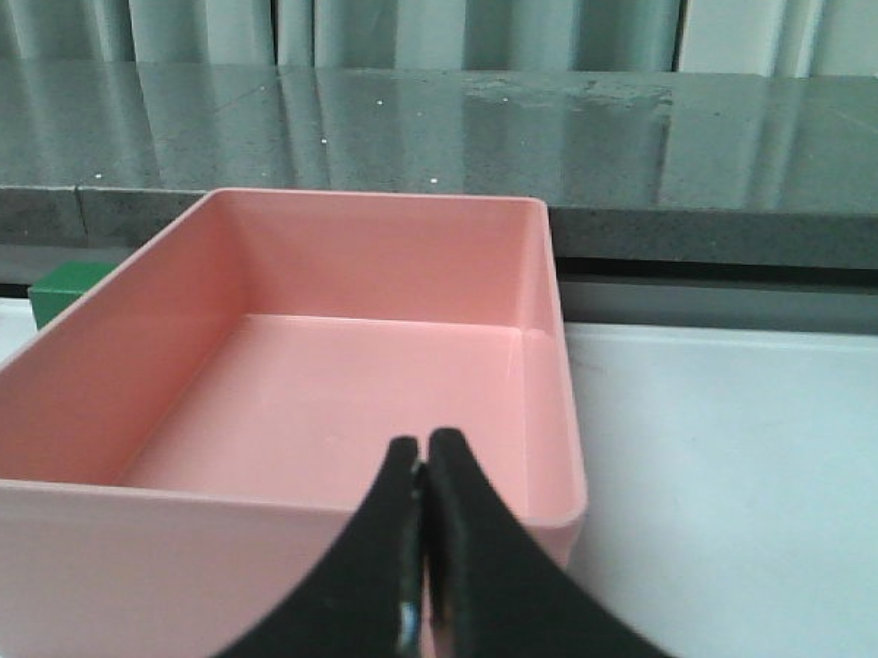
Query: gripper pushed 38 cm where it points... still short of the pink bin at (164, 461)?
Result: nope
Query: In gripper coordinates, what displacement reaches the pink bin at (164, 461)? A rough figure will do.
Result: The gripper should go 15 cm left, 16 cm down and 24 cm forward.
